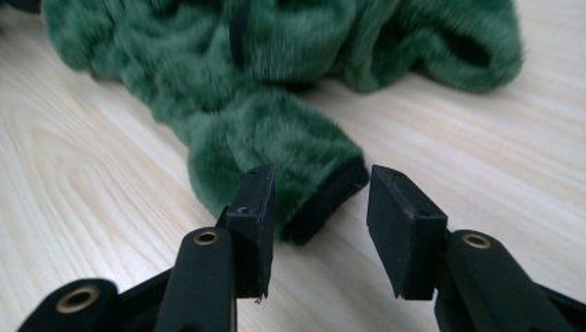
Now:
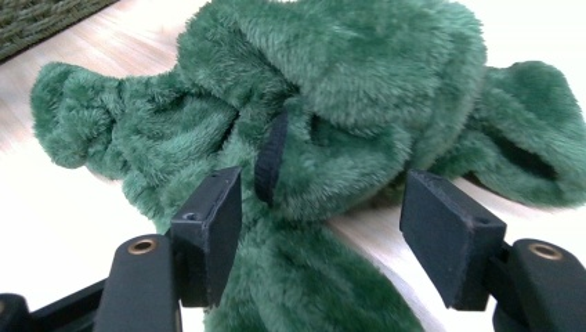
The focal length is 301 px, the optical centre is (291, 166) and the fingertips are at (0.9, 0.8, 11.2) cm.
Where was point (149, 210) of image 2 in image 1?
[146, 95]
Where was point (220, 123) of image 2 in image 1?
[207, 26]
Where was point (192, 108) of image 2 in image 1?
[185, 14]
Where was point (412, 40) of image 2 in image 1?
out of view
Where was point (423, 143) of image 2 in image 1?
[367, 9]
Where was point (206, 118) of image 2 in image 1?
[196, 21]
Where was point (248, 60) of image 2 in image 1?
out of view
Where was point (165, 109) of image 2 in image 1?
[160, 12]
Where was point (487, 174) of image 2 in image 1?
[433, 62]
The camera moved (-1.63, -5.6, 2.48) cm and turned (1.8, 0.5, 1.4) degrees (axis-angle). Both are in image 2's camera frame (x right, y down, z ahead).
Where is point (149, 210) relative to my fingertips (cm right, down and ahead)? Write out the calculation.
In image 1: (146, 95)
Lens distortion: small
Without the rotation = (146, 95) rotated by (-1.8, -0.5, -1.4) degrees = (142, 108)
Disparity in y = 108 − 210 = -102 px
Pixels from centre = 108 − 166 = -58 px
Depth = (focal length × move down − pixels from centre × move ahead) / disparity = (301 × (-5.6) − (-58) × 2.48) / (-102) = (-1685.6 − (-143.84)) / (-102) = -1541.76 / (-102) = 15.1 cm
Right of the camera = (x − centre x) × depth / focal length = (149 − 291) × 15.1 / 301 = -7.1 cm
Down from the camera = (y − centre y) × depth / focal length = (210 − 166) × 15.1 / 301 = 2.2 cm
Offset = (right, down, depth) − fingertips = (-7.1, 2.2, 15.1) − (0.9, 0.8, 11.2) = (-8.0, 1.4, 3.9) cm
Is that point where the fingertips would close? no
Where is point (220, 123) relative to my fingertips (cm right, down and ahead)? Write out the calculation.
In image 1: (207, 26)
Lens distortion: small
Without the rotation = (207, 26) rotated by (-1.8, -0.5, -1.4) degrees = (202, 39)
Disparity in y = 39 − 123 = -84 px
Pixels from centre = 39 − 166 = -127 px
Depth = (focal length × move down − pixels from centre × move ahead) / disparity = (301 × (-5.6) − (-127) × 2.48) / (-84) = (-1685.6 − (-314.96)) / (-84) = -1370.64 / (-84) = 16.3 cm
Right of the camera = (x − centre x) × depth / focal length = (220 − 291) × 16.3 / 301 = -3.8 cm
Down from the camera = (y − centre y) × depth / focal length = (123 − 166) × 16.3 / 301 = -2.3 cm
Offset = (right, down, depth) − fingertips = (-3.8, -2.3, 16.3) − (0.9, 0.8, 11.2) = (-4.7, -3.1, 5.1) cm
Is that point where the fingertips would close? no
